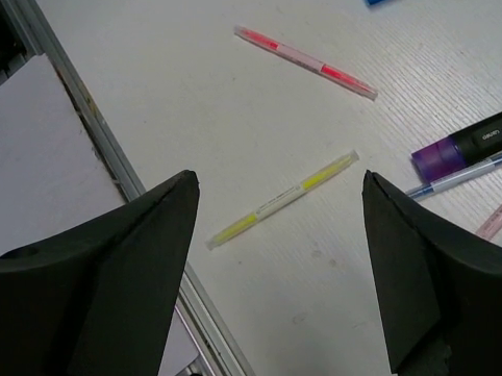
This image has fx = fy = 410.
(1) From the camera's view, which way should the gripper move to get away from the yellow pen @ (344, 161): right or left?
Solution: Left
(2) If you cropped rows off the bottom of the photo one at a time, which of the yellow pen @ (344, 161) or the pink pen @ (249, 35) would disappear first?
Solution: The yellow pen
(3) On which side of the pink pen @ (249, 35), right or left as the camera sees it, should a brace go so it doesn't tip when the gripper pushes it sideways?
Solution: Left
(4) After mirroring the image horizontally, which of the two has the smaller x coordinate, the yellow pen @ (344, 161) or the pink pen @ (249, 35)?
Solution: The yellow pen
